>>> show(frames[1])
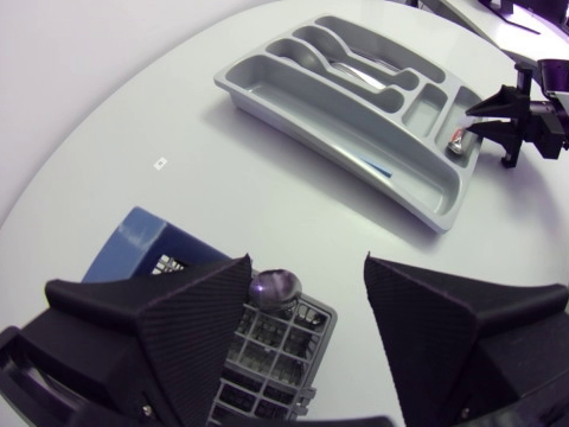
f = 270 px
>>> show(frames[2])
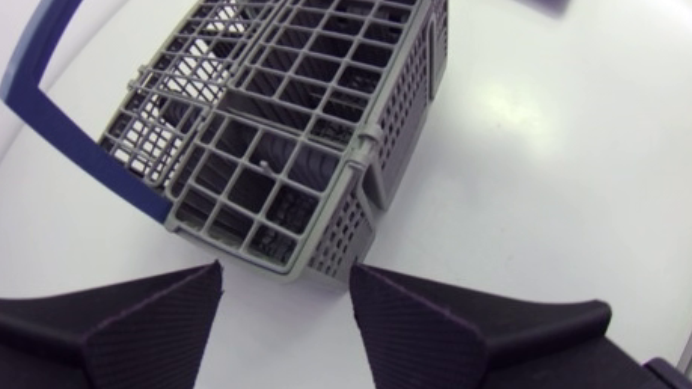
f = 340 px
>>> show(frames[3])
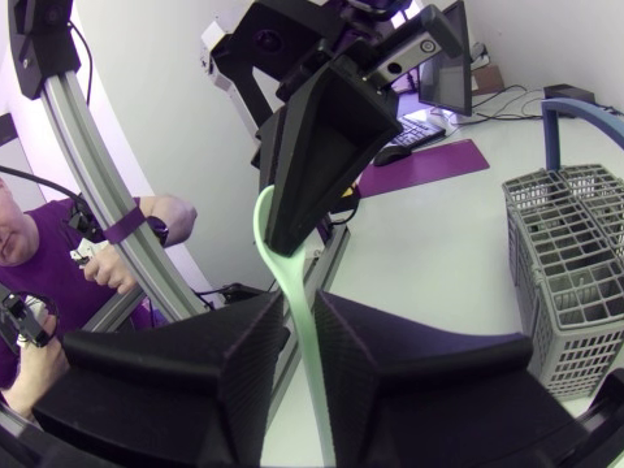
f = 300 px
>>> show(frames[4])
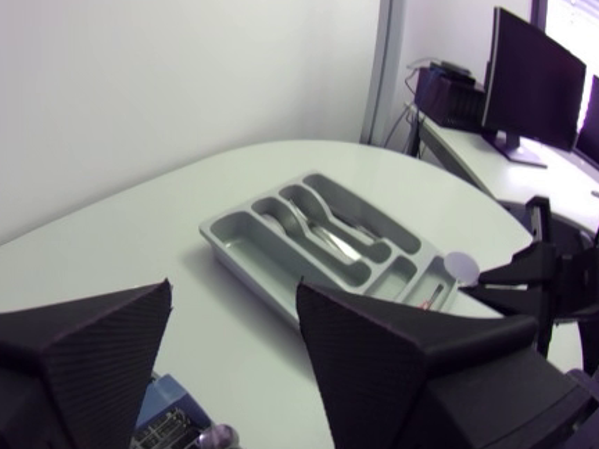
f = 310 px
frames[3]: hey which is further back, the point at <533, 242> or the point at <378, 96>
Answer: the point at <533, 242>
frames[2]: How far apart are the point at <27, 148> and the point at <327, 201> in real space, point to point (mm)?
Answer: 575 mm
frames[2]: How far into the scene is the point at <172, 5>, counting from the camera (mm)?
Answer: 399 mm
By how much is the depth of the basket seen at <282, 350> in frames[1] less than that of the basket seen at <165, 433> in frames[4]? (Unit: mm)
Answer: 43 mm
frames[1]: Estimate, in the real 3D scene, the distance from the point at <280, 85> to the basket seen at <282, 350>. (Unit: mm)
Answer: 360 mm
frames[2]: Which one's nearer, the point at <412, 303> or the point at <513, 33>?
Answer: the point at <412, 303>
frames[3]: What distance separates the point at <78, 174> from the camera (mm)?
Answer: 187 mm
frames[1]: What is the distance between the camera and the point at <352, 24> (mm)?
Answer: 394 mm
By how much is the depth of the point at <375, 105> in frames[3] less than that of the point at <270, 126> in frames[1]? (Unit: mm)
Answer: 237 mm
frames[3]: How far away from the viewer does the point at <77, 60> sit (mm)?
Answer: 162 mm
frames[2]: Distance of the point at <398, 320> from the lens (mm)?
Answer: 76 mm
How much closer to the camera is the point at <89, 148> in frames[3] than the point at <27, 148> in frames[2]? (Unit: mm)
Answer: 191 mm
